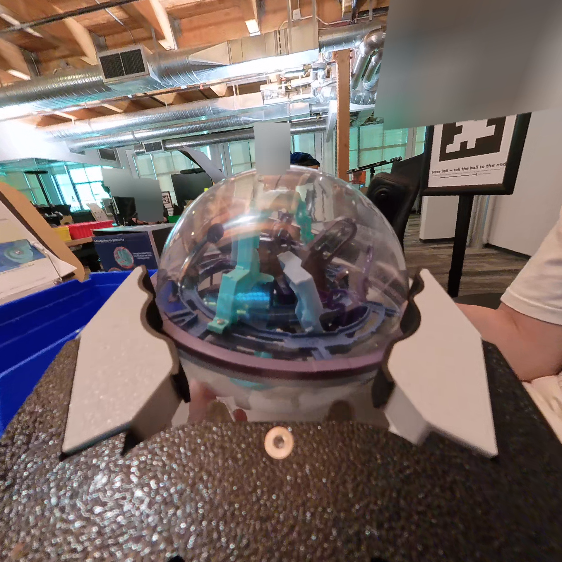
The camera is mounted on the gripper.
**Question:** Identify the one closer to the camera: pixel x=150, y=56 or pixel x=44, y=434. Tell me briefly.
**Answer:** Going with pixel x=44, y=434.

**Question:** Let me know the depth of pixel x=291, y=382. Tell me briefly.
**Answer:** Approximately 0.09 m.

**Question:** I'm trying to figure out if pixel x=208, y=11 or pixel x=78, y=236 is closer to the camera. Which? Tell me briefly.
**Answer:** Going with pixel x=78, y=236.

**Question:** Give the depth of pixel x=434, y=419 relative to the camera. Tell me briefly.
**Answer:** Close to 0.06 m.

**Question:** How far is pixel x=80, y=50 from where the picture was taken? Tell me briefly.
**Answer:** I'd estimate 3.35 m.

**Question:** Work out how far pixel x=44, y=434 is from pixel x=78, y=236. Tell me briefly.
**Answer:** It's about 2.40 m.

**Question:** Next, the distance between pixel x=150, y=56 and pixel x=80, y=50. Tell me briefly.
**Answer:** Roughly 1.20 m in a straight line.

